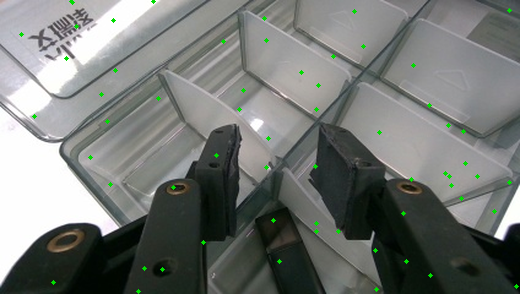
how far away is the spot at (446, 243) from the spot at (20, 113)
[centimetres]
20.4 cm
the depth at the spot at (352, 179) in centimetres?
6.3 cm
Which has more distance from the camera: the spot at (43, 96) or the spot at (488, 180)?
The spot at (43, 96)
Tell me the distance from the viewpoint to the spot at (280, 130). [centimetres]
14.5 cm
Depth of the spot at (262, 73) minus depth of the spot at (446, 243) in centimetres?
10.9 cm
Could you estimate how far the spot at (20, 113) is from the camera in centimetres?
15.2 cm
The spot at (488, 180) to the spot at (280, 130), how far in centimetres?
9.0 cm
